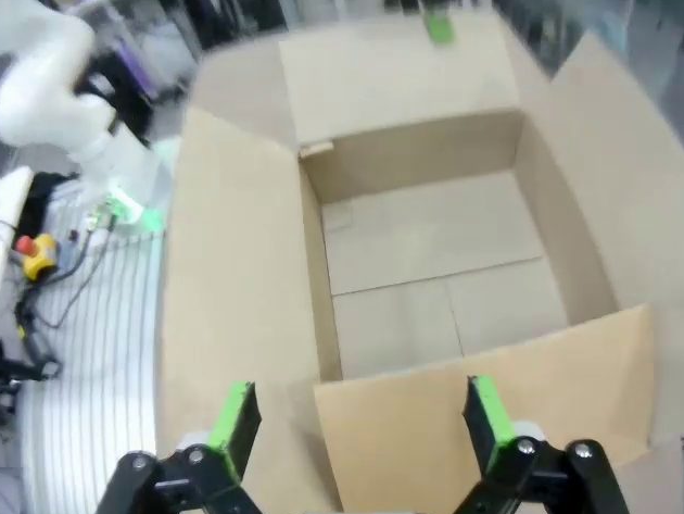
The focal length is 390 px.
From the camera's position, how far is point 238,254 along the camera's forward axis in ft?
0.918

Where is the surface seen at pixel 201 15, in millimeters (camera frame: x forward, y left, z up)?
(1919, 828, 1422)

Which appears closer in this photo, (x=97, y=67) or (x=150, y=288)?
(x=150, y=288)

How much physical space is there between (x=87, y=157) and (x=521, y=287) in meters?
0.674

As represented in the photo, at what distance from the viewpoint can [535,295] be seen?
378 millimetres

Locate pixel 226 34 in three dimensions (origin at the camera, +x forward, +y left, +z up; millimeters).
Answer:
(2113, 719, 1386)

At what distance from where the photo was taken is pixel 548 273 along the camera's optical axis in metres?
0.385

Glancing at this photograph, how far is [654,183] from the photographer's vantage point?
0.225 meters

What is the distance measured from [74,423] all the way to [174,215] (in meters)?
0.556

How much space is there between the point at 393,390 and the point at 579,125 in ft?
0.912

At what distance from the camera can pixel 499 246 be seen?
0.409 meters

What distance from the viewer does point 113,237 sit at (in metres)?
0.696

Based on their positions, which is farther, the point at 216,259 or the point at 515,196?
the point at 515,196

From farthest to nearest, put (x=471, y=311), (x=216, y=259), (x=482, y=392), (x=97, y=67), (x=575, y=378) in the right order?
(x=97, y=67) → (x=471, y=311) → (x=216, y=259) → (x=575, y=378) → (x=482, y=392)

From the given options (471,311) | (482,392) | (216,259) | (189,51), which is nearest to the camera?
(482,392)

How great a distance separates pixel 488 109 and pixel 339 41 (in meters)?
0.166

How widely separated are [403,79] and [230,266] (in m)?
0.246

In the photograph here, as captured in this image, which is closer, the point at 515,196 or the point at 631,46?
the point at 515,196

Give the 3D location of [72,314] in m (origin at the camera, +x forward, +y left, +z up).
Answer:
(0.637, 0.526, -0.108)

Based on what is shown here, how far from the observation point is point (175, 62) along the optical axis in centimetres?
192.2

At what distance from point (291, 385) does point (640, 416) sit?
25.8 centimetres

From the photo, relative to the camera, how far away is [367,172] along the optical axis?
43.5 cm

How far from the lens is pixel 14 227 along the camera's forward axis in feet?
2.143
